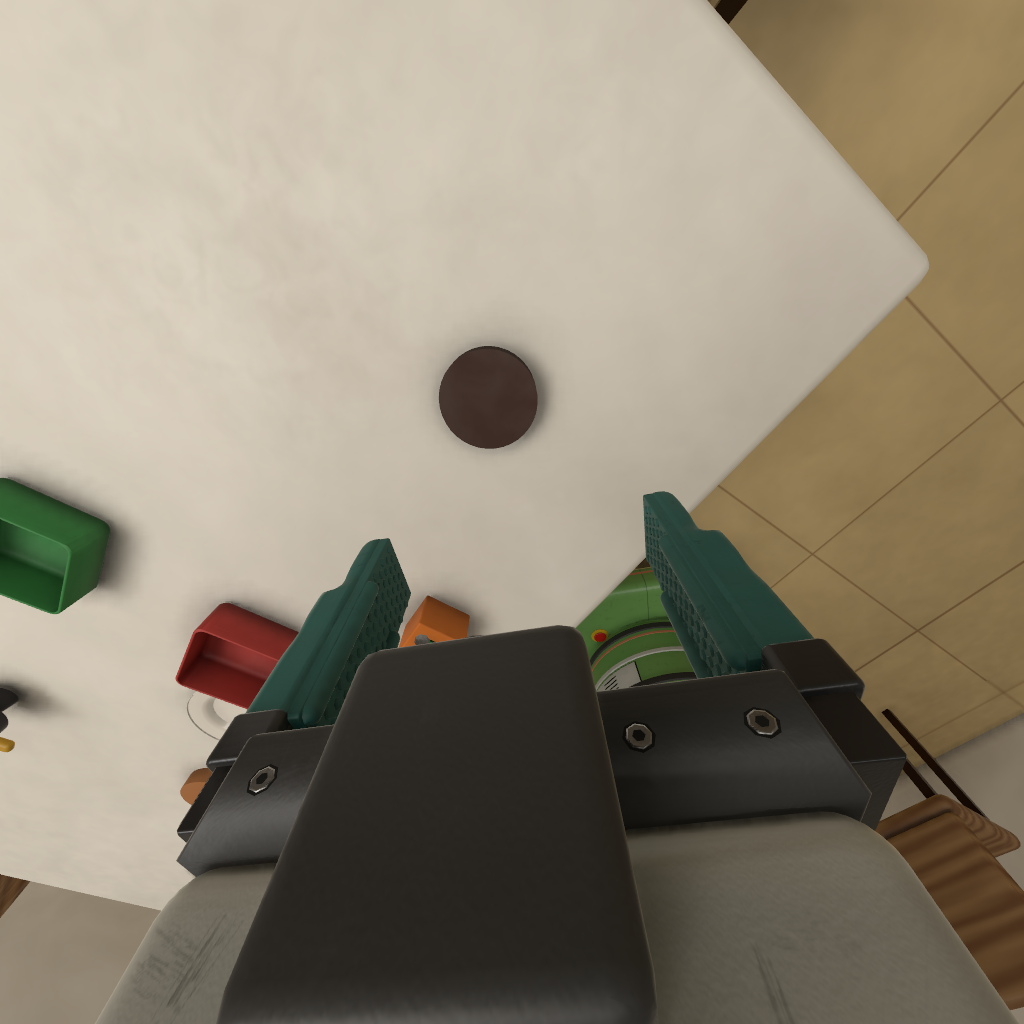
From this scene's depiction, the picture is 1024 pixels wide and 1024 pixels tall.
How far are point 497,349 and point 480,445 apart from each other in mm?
78

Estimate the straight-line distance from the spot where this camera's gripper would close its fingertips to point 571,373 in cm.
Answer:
22.7

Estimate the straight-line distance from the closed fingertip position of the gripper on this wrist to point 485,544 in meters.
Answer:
0.263

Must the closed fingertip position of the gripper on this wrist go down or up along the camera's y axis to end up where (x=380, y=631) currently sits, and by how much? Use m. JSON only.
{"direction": "down", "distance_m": 0.026}

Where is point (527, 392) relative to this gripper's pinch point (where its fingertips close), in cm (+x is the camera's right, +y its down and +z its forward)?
(1.0, -10.9, 16.9)

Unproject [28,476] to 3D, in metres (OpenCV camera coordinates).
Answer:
(-0.455, -0.033, 0.384)

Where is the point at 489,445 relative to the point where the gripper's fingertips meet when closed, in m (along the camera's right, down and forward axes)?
(-0.022, -0.070, 0.190)

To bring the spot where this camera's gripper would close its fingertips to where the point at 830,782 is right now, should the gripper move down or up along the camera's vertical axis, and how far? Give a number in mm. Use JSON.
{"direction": "down", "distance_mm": 21}

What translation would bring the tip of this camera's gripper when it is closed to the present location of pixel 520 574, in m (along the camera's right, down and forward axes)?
(0.006, 0.053, 0.279)

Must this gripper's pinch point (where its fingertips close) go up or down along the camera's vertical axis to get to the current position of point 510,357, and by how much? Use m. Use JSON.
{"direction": "up", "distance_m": 0.133}

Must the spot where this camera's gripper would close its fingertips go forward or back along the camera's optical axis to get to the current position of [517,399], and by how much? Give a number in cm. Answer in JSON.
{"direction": "forward", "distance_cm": 17.2}

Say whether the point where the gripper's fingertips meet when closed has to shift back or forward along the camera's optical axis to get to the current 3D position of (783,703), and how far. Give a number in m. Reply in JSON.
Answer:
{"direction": "back", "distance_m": 0.096}

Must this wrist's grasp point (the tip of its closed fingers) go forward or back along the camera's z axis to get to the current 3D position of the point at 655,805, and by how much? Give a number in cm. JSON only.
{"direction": "back", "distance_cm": 10.5}

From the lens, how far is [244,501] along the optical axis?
0.396 meters

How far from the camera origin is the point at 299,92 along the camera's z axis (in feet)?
0.849

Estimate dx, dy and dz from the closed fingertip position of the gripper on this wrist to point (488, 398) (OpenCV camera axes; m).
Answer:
(-0.022, -0.105, 0.171)

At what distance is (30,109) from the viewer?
0.263 m

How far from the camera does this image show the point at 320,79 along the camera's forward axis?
25.6cm

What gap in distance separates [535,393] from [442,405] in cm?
7.6

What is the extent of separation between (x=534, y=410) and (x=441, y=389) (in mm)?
77
